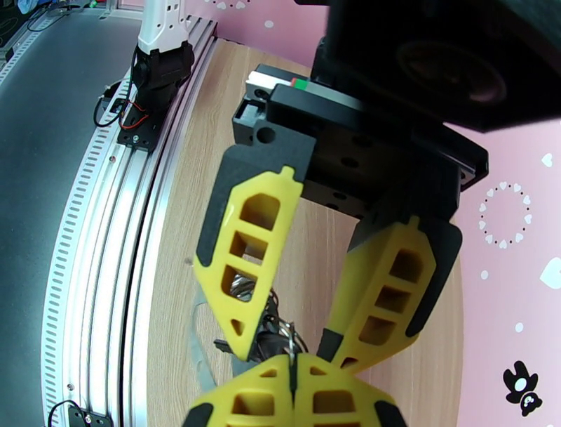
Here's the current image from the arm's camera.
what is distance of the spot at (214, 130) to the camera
The camera is 48.8 centimeters from the spot at (214, 130).
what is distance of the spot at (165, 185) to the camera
The camera is 42.1 centimeters from the spot at (165, 185).
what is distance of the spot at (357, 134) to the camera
The camera is 8.9 centimeters from the spot at (357, 134).
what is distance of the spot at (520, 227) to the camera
The camera is 53.7 centimeters from the spot at (520, 227).
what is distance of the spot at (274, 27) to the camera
The camera is 61.7 centimeters from the spot at (274, 27).
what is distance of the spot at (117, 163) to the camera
The camera is 39.1 centimeters from the spot at (117, 163).
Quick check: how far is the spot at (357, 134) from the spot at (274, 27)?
My estimate is 69.9 centimeters.
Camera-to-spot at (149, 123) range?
Looks like 42.3 centimeters.
